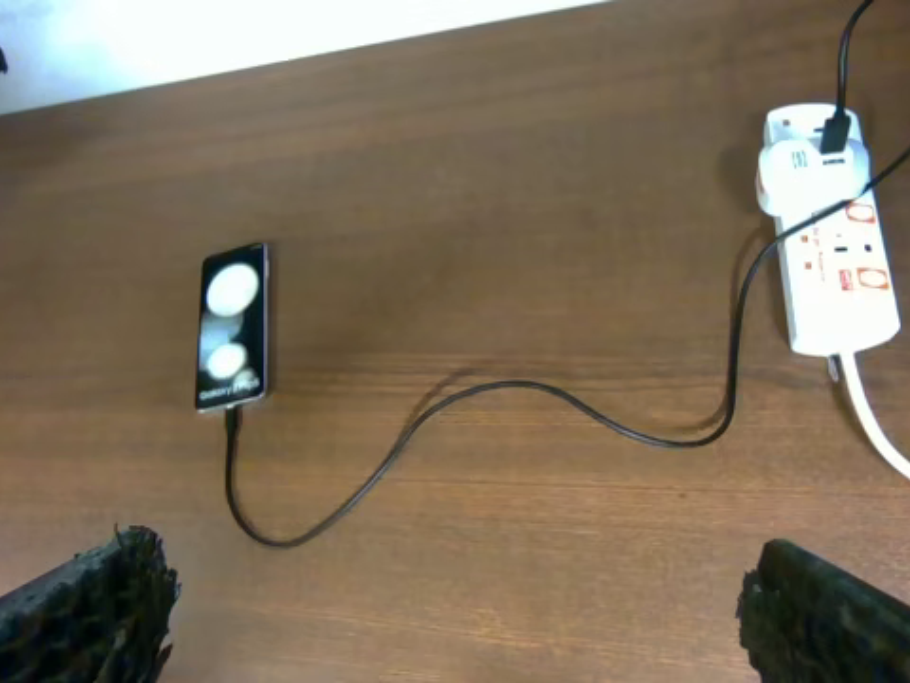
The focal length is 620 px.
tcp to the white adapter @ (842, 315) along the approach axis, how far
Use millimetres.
314 mm

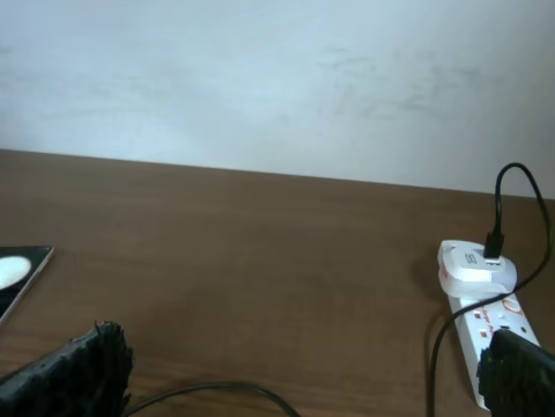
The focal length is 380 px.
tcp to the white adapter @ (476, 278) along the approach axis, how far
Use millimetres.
229 mm

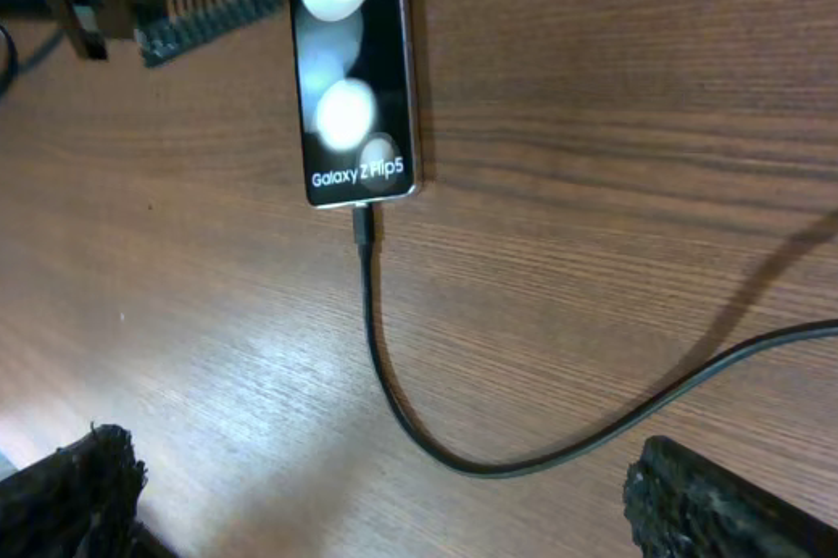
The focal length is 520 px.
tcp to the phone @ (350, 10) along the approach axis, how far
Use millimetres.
212 mm

